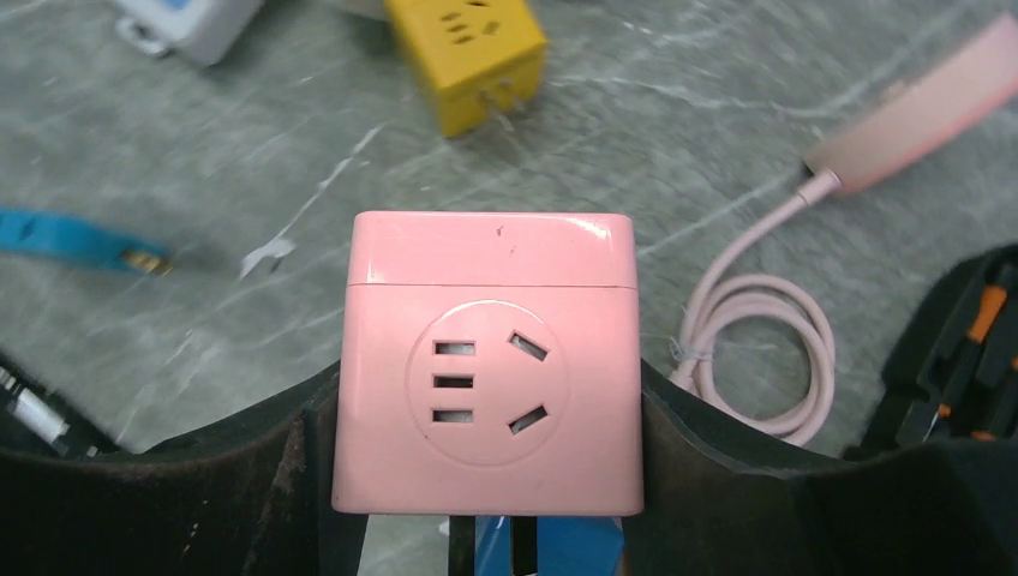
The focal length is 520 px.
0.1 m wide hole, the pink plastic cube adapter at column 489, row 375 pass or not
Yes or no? Yes.
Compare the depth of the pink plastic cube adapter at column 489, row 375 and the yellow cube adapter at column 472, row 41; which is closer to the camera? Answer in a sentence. The pink plastic cube adapter is in front.
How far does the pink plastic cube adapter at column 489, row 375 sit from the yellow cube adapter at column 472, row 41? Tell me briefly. About 0.194 m, straight-line.
